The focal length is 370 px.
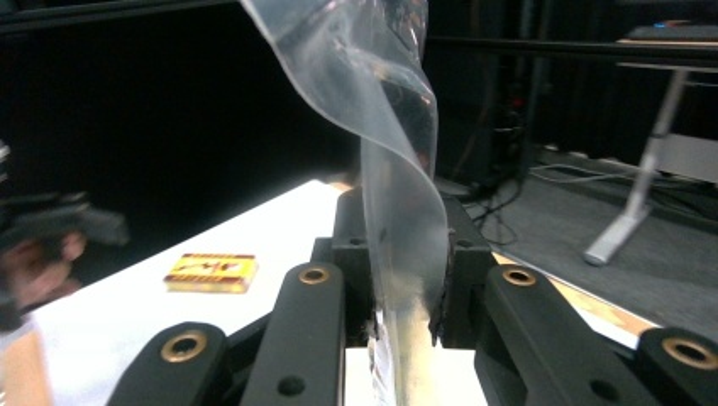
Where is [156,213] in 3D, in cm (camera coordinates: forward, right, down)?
(108.0, -59.4, 3.4)

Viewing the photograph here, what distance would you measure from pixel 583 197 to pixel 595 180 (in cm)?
18.7

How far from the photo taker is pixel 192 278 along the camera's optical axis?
0.52 m

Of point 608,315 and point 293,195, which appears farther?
point 293,195

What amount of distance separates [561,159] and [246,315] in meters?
2.05

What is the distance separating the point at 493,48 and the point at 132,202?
1.13 metres

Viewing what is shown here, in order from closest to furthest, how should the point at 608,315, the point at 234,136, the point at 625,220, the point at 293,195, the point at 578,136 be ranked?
1. the point at 608,315
2. the point at 293,195
3. the point at 234,136
4. the point at 625,220
5. the point at 578,136

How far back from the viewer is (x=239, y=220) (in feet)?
2.21

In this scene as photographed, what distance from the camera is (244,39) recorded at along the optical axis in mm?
1179

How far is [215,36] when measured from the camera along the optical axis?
3.607 ft

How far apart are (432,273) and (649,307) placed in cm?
148.7

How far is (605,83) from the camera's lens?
179.1 cm

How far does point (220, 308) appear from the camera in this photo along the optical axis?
49.3cm

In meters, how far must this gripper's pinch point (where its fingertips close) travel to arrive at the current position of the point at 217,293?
0.47

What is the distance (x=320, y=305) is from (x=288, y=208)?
639 millimetres

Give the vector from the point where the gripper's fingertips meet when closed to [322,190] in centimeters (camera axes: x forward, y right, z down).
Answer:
(62.8, -8.0, -3.1)

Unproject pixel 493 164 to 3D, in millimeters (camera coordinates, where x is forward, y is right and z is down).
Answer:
(1745, 642, -178)

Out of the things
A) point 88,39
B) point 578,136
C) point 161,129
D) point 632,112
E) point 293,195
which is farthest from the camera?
point 578,136

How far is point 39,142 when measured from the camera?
84.9 centimetres

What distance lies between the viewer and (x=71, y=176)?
0.91 m

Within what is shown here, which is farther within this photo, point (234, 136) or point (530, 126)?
point (530, 126)

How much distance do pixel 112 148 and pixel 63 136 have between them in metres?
0.11

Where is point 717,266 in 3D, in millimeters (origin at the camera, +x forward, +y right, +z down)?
(1307, 1280, 229)

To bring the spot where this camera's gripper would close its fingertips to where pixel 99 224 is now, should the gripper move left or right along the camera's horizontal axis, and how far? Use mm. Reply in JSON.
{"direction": "left", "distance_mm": 234}

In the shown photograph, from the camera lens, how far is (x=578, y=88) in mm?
1880

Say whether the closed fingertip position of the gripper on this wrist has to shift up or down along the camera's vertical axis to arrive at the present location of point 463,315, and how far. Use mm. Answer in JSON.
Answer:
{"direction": "down", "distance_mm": 18}

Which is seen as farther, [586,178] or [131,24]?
[586,178]
